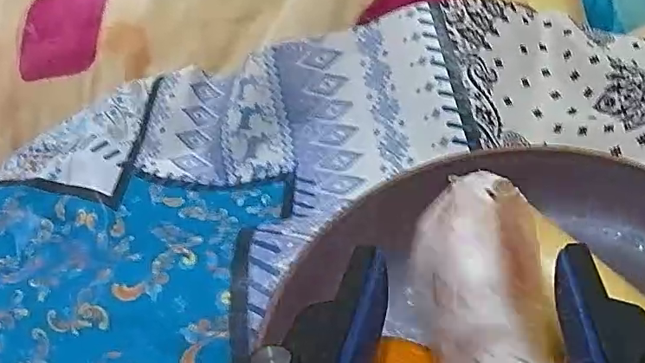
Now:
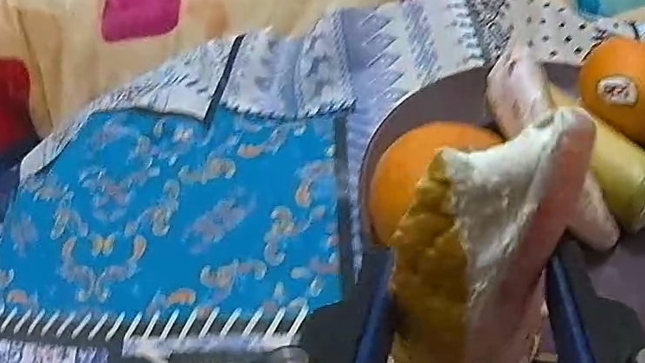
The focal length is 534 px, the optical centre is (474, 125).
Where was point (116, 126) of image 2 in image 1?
[14, 205]
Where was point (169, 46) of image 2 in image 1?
[85, 88]
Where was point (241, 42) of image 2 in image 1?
[159, 86]
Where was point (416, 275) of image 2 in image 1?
moved
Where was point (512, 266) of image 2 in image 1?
moved
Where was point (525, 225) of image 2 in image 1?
moved
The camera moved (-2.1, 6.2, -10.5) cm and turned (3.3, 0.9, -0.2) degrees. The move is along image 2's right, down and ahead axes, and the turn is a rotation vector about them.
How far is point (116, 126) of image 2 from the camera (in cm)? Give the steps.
Match in image 1: (14, 205)
Lens distortion: too large to triangulate
Estimated depth ≈ 33.1 cm
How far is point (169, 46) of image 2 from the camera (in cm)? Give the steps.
Match in image 1: (85, 88)
Lens distortion: too large to triangulate
Estimated depth ≈ 42.5 cm
